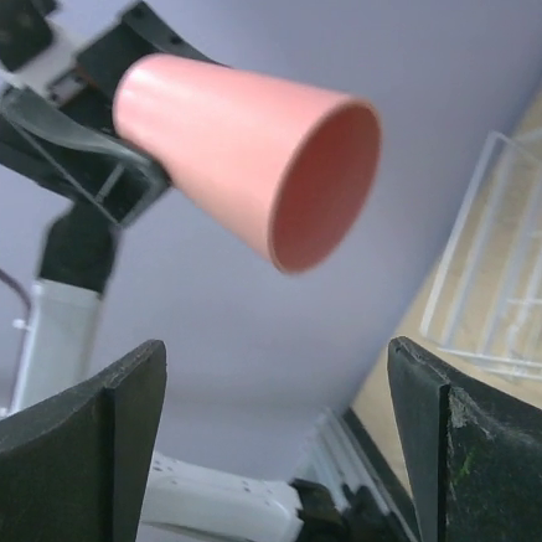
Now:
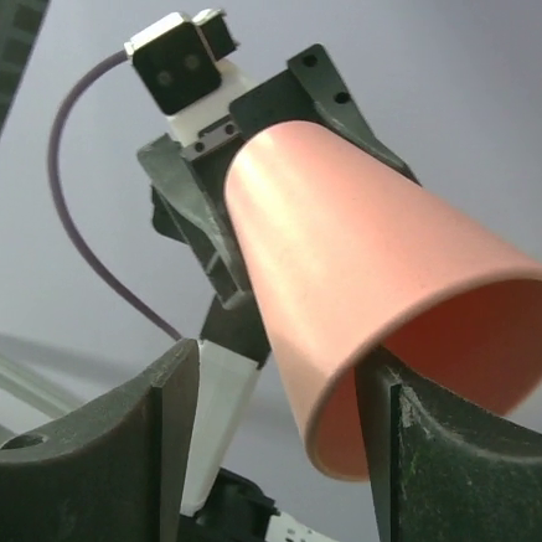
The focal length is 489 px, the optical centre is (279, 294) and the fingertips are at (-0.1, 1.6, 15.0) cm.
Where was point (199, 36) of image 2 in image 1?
out of view
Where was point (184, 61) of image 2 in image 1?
[17, 19]
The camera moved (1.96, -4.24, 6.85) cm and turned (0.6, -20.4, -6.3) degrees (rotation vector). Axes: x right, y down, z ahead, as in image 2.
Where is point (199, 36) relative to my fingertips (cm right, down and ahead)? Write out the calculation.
Same point in image 1: out of view, so can't triangulate
Estimated depth ≈ 26.7 cm
Right of the camera ≈ -4.5 cm
Down from the camera ≈ -14.2 cm
From the fingertips = (right, down, depth) − fingertips = (-4.5, -14.2, 26.7) − (-0.1, 1.6, 15.0) = (-4.4, -15.8, 11.7) cm
Between the fingers? no
